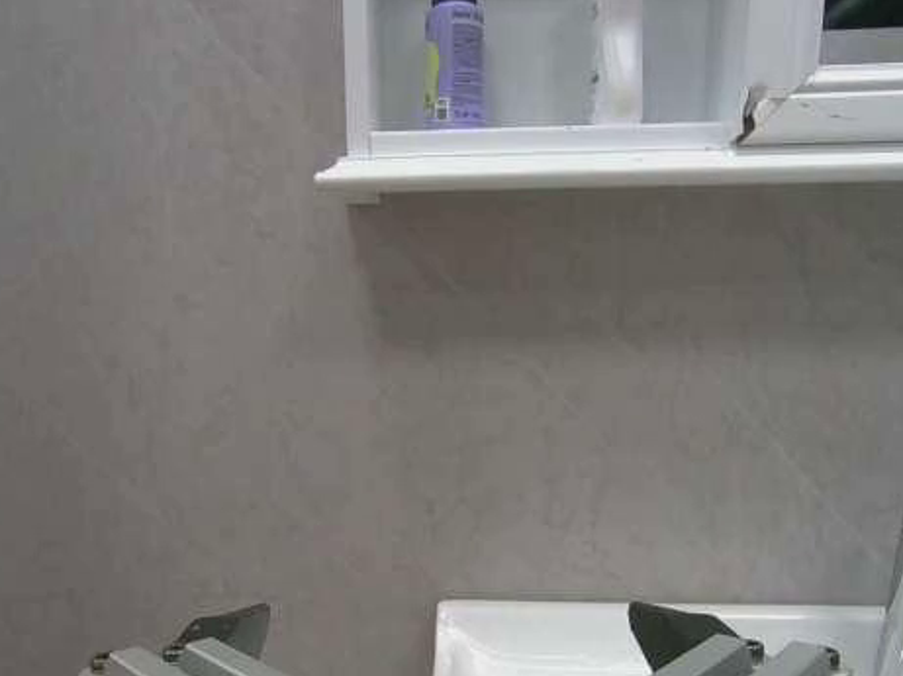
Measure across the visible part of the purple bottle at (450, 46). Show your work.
Actual span ~ 4.1 cm
Edge pixels: (427, 46), (482, 46)
Span in pixels = 482 - 427 = 55 px
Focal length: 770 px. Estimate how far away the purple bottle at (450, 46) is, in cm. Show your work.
Depth = focal length * actual span / span in pixels = 770 * 4.1 / 55 = 57.4 cm
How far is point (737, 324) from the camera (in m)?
0.664
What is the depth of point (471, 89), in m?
0.574
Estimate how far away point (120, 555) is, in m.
0.765
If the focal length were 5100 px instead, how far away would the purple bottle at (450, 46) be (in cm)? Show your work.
Depth = focal length * actual span / span in pixels = 5100 * 4.1 / 55 = 380.2 cm
